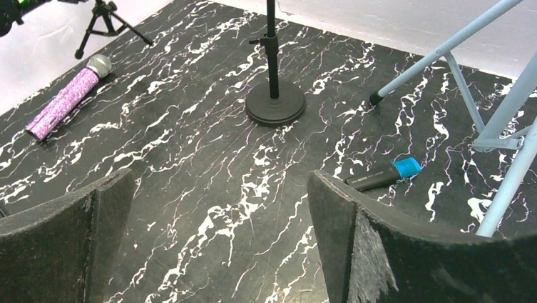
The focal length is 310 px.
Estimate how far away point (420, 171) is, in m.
0.441
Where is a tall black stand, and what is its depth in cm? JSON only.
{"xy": [275, 103], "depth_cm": 56.4}
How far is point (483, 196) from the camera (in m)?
0.412
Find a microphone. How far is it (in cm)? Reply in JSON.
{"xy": [99, 67], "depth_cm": 69.1}
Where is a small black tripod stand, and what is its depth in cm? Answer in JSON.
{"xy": [105, 8], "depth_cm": 66.1}
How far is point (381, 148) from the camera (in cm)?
48.5
